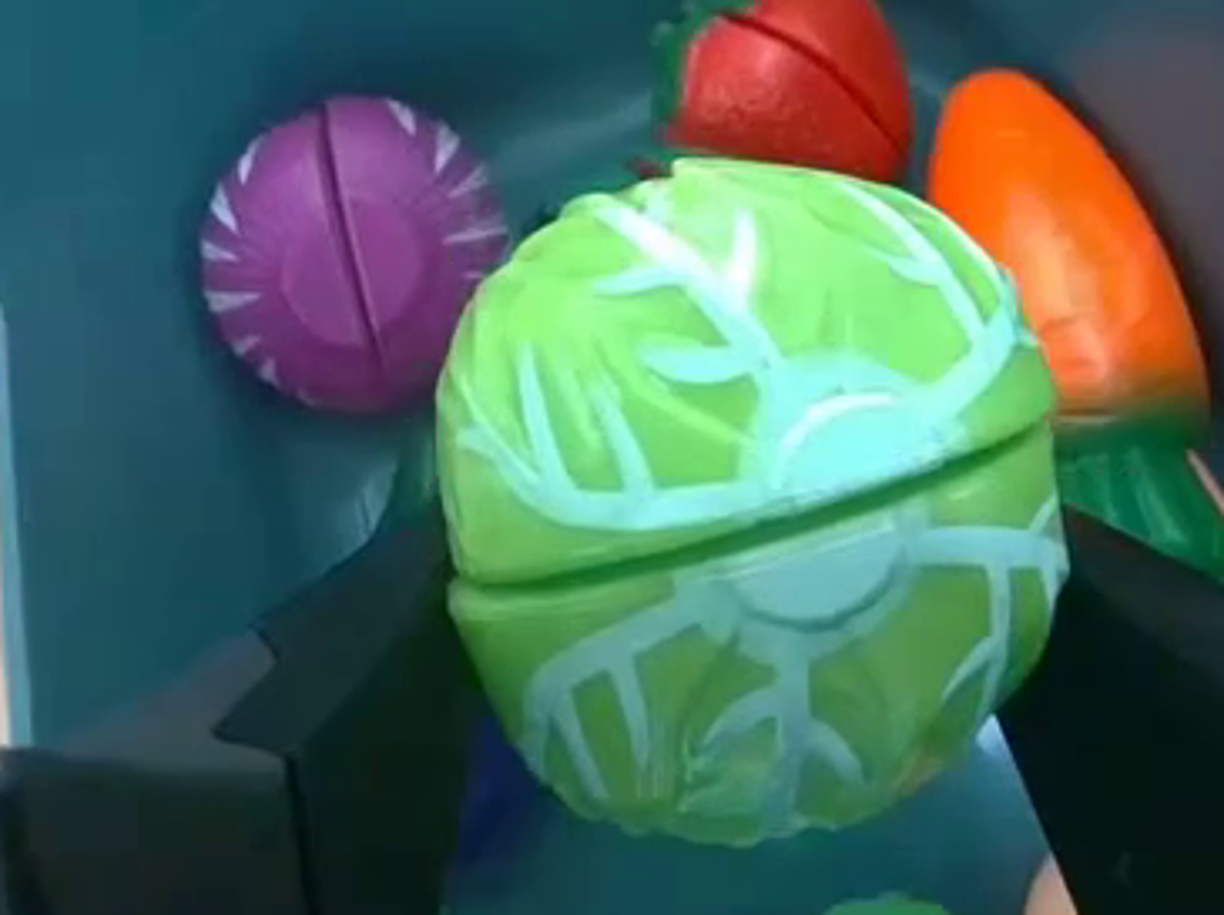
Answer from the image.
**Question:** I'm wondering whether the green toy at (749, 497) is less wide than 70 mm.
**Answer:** yes

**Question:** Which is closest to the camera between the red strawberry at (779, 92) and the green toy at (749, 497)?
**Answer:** green toy

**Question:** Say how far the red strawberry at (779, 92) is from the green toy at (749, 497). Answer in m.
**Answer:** 0.122

